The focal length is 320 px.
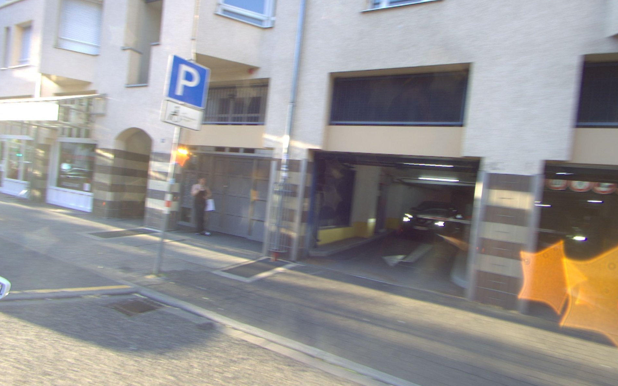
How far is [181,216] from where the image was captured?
10.2 m

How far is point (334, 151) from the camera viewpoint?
6487 mm

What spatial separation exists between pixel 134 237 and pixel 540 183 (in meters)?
8.19

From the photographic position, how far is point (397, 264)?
7587 millimetres

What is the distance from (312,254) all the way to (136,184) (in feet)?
22.4

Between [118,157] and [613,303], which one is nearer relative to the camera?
[613,303]

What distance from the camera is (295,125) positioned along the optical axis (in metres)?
6.75

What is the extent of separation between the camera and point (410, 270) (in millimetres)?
7008

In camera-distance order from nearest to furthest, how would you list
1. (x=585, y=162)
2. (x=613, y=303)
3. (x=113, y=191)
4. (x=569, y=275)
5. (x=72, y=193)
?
1. (x=585, y=162)
2. (x=613, y=303)
3. (x=569, y=275)
4. (x=113, y=191)
5. (x=72, y=193)

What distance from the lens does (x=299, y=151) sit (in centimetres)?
669

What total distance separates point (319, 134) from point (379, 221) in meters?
7.09

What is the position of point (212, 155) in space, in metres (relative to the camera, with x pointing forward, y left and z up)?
(9.67, 2.90, 1.09)

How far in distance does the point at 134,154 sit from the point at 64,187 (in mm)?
3159

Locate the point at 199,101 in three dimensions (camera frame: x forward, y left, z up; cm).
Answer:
(490, 165, 133)

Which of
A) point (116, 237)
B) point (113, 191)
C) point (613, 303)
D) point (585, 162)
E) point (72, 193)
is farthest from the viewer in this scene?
point (72, 193)

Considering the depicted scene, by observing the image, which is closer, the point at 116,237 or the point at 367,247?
the point at 116,237

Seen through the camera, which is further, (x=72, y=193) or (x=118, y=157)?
(x=72, y=193)

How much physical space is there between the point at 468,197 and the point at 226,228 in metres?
22.5

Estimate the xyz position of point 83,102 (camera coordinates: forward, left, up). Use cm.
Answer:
(1065, 742, 286)

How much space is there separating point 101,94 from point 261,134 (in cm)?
613

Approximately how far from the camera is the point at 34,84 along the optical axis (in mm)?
11837

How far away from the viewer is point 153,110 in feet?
28.9

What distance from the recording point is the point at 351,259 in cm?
756
